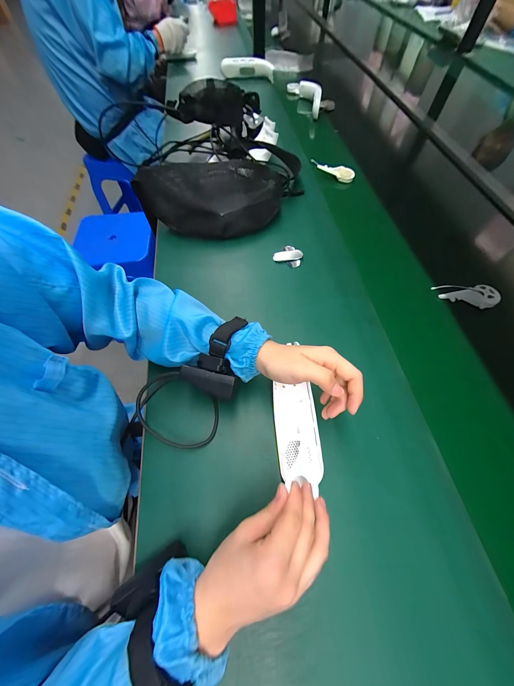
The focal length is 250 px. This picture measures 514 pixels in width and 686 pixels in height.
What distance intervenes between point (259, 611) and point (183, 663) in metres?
0.062

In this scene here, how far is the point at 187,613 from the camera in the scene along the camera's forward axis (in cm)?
20.2

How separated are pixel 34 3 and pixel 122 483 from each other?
1391 millimetres

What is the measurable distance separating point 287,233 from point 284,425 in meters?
0.395

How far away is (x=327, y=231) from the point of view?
1.803 feet

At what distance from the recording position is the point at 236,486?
0.310 metres

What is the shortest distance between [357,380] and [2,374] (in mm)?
307

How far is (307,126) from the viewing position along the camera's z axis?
2.862 ft

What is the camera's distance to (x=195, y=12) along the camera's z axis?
1388 millimetres

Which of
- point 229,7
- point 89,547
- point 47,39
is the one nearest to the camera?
point 89,547

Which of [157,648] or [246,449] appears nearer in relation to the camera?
[157,648]

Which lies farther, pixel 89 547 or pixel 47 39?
pixel 47 39

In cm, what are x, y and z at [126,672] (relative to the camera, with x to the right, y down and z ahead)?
(-10.1, 25.6, 19.4)

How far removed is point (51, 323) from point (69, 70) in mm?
1262

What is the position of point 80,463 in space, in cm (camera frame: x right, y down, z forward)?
(-16.1, 11.0, 22.7)

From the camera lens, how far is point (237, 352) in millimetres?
303

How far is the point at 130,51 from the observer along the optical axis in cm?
83.1

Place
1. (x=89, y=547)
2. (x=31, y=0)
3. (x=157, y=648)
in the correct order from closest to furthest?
(x=157, y=648) < (x=89, y=547) < (x=31, y=0)

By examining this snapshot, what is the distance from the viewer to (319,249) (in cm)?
52.3

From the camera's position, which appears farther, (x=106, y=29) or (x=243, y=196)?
(x=106, y=29)

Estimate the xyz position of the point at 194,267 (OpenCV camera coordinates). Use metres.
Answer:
(-0.127, -0.154, 0.510)

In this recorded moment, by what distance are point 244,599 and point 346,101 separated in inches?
69.94

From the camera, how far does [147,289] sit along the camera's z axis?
334 millimetres
